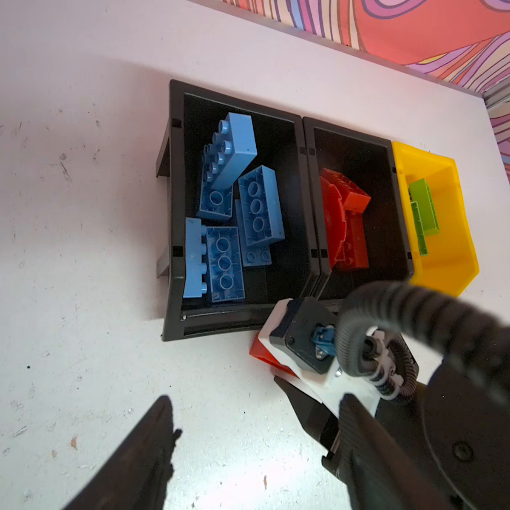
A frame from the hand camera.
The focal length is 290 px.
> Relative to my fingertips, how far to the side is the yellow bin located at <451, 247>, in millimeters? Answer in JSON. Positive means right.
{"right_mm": 257}
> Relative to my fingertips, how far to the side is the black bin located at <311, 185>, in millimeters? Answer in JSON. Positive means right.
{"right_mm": 50}
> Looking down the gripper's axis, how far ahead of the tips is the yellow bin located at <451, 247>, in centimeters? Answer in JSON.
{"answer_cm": 27.3}
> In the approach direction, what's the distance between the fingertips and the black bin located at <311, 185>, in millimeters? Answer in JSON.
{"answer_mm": 190}
